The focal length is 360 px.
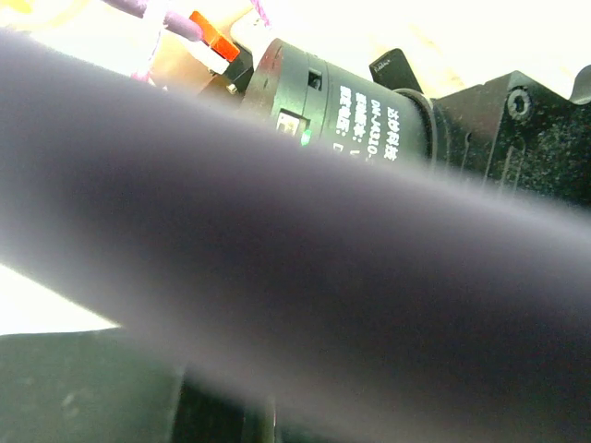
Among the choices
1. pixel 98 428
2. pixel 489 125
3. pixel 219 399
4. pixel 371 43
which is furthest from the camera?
pixel 371 43

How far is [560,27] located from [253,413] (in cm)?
64.2

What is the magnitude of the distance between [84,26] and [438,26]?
400 millimetres

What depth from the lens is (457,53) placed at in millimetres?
454

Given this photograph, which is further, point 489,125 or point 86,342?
point 489,125

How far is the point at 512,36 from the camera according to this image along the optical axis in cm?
47.4

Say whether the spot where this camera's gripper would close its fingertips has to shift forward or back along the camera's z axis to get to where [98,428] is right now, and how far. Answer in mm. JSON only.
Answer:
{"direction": "back", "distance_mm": 121}

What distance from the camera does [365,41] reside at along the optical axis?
0.42 m

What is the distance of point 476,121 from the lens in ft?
0.29

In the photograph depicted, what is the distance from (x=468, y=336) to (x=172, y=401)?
31 mm

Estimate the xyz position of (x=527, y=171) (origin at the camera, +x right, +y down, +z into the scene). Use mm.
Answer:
(56, -13, 86)

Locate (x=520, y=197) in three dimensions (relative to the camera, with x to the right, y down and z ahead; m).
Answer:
(0.054, -0.007, 0.085)

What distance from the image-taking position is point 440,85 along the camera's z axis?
1.473 feet

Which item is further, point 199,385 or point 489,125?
point 489,125

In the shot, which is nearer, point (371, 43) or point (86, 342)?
point (86, 342)

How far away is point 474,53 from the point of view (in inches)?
18.12

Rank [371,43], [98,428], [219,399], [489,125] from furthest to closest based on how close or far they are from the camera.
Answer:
[371,43] → [489,125] → [219,399] → [98,428]

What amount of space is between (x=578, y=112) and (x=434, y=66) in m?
0.41

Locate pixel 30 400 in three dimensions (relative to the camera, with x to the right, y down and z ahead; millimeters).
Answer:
(-22, 14, 30)

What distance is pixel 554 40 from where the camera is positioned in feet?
1.60

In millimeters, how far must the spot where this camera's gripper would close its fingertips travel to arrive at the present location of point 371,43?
373

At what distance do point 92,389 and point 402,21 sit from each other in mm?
503

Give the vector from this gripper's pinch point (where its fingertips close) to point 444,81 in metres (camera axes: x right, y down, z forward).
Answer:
(0.194, -0.197, 0.301)

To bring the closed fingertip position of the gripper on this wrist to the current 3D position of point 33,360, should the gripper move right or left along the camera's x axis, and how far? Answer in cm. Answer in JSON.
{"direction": "left", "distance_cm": 1.8}

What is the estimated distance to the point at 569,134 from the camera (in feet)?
0.29

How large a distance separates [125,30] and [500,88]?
387mm

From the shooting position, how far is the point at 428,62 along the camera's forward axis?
1.457 ft
